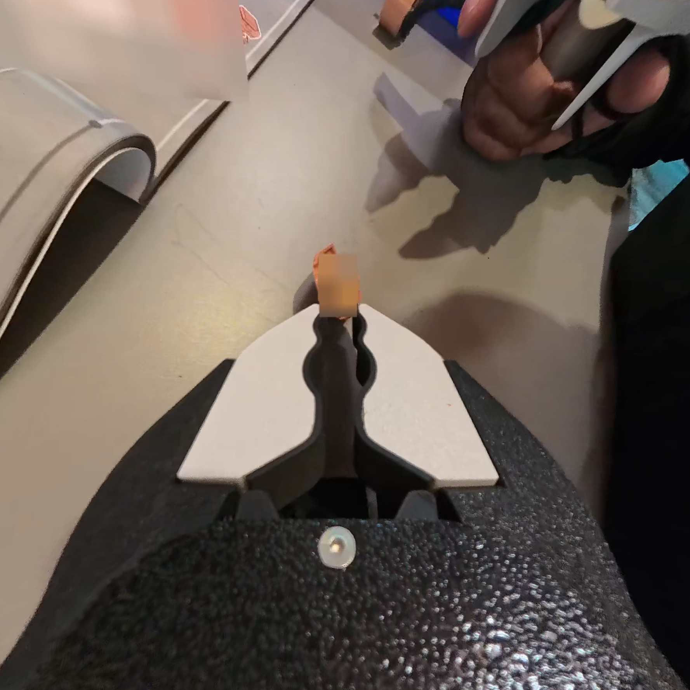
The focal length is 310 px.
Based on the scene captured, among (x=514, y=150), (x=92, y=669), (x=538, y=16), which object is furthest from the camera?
(x=514, y=150)

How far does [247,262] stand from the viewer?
0.144 meters

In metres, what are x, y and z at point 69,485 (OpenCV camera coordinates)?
(-0.092, 0.046, 0.105)

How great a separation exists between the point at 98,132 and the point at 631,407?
326 mm

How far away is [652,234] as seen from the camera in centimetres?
26.0

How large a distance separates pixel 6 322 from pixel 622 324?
1.186 feet

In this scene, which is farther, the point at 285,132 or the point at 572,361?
the point at 572,361

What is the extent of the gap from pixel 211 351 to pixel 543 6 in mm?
220

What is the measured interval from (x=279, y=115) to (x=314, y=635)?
209mm

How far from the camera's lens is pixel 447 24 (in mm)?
250

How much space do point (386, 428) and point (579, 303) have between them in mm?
244

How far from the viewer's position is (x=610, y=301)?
0.259 metres

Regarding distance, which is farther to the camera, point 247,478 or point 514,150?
point 514,150

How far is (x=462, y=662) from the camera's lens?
0.040 meters

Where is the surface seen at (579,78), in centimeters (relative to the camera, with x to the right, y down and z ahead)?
(12.7, -14.5, 16.5)

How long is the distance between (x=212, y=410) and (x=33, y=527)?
8.0cm

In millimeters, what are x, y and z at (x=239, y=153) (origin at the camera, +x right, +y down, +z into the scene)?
(-53, -96, 153)

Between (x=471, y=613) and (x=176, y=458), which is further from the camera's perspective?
(x=176, y=458)

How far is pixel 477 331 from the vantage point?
193 millimetres

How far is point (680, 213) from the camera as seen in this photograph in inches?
9.58

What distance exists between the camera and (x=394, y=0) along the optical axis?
7.65 inches

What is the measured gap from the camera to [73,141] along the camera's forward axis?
90 mm

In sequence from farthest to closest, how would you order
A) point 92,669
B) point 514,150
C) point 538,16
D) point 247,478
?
point 514,150 > point 538,16 > point 247,478 > point 92,669
